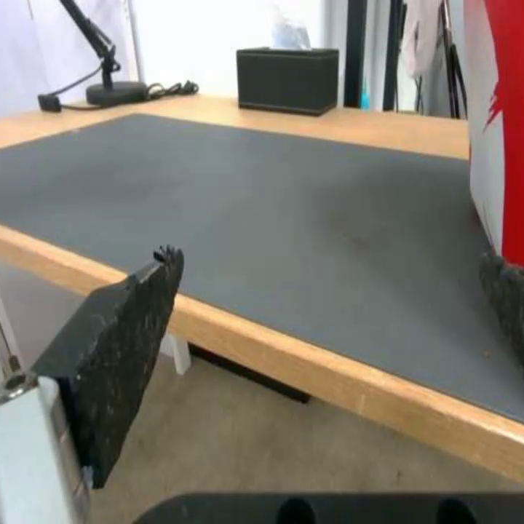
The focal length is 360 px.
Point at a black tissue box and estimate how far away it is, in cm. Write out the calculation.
Pixel: (287, 70)
Edge pixels: (237, 81), (337, 82)
Apparent size = √((337 − 237)² + (82 − 81)²) = 100 px
Physical size ≈ 22.7 cm
Depth = focal length × physical size / apparent size = 360 × 22.7 / 100 = 81.7 cm
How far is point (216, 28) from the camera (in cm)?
93.5
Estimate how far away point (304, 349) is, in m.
0.25
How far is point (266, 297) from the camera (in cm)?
28.3
